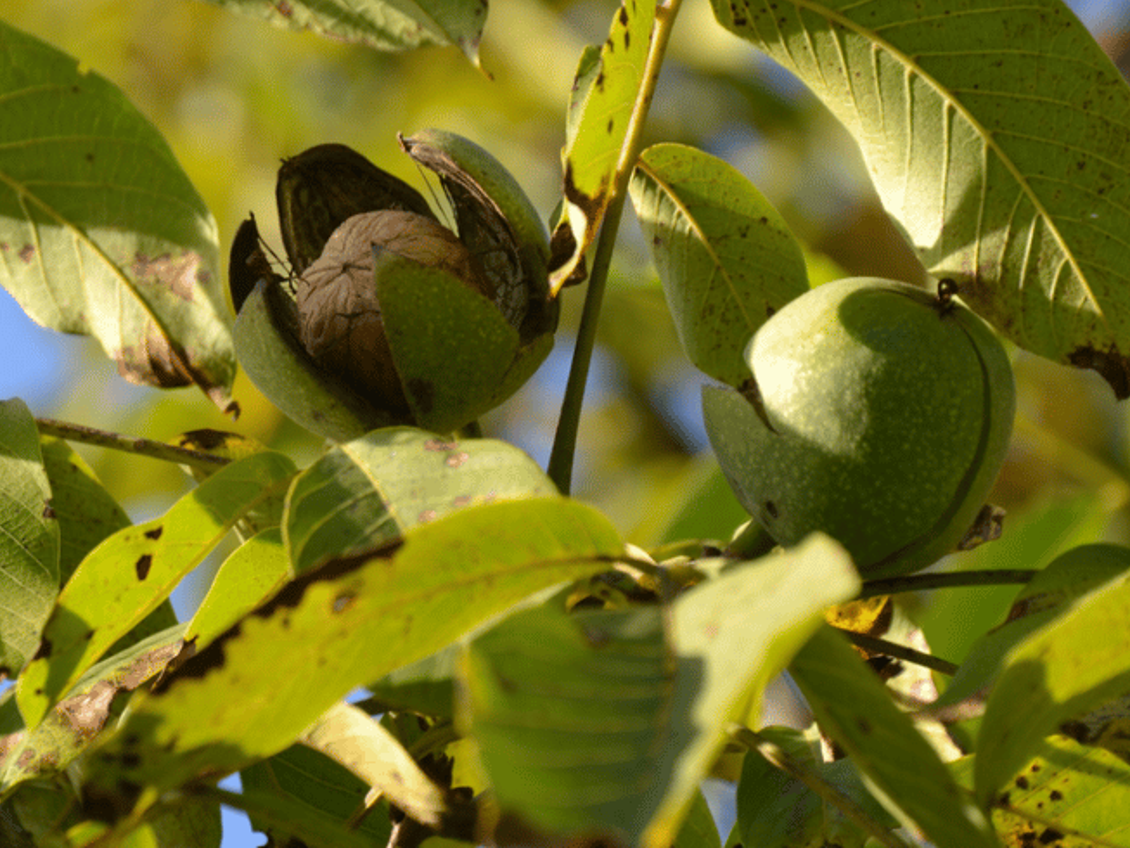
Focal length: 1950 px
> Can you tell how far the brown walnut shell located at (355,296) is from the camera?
Around 29.7 centimetres.
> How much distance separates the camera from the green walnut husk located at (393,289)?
Around 28.9 centimetres.
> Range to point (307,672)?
Around 22.0 centimetres.
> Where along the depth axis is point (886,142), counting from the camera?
Around 31.2 centimetres.
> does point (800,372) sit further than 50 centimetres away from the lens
No.
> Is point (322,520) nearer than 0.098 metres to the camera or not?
No.
